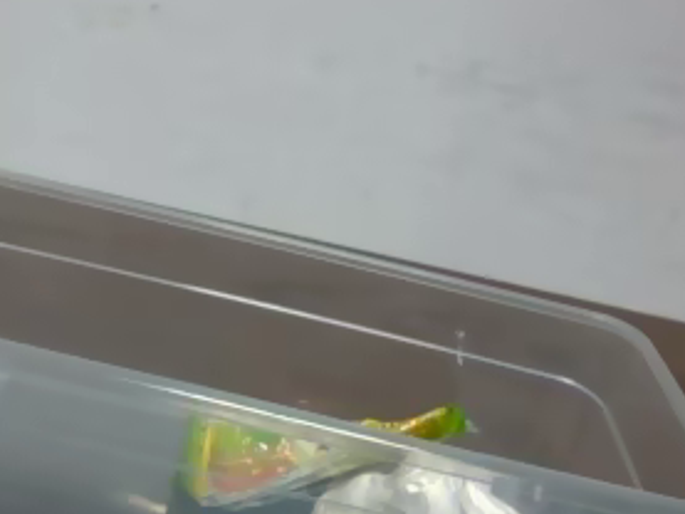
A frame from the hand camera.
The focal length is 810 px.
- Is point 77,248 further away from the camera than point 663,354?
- No
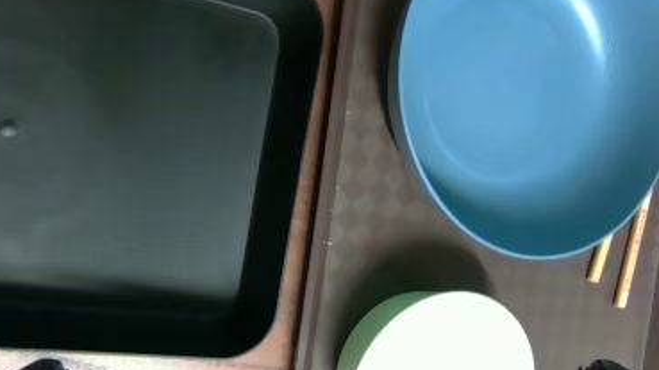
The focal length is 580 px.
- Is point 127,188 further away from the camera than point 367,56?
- No
